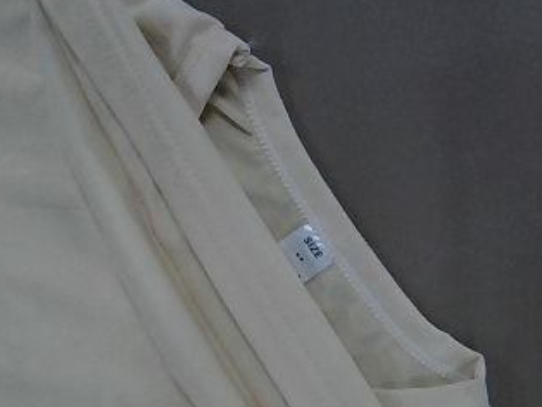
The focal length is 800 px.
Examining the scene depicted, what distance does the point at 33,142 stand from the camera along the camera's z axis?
0.349m

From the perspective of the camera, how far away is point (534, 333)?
1.071 feet

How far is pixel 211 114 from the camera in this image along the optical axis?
13.53 inches

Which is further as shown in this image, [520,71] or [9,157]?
[9,157]

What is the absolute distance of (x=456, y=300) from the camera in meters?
0.331

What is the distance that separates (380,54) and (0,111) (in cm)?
16.5

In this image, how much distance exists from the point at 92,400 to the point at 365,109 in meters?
0.169

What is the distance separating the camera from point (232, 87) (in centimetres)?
34.3

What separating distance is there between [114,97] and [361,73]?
10.3 centimetres

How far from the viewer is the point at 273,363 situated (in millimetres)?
323

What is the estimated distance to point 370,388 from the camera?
0.319 meters

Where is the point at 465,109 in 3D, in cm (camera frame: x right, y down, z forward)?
(8.0, -3.9, 33.1)

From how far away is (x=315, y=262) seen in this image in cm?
33.8

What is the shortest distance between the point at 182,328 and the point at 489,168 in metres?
0.144

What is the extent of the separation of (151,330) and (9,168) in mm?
95

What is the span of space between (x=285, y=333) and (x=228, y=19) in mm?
134

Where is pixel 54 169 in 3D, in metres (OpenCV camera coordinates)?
(-0.093, -0.014, 0.346)

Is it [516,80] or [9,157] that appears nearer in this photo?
[516,80]

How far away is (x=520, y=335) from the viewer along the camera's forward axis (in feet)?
1.074

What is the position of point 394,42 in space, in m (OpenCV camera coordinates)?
(0.051, -0.066, 0.336)
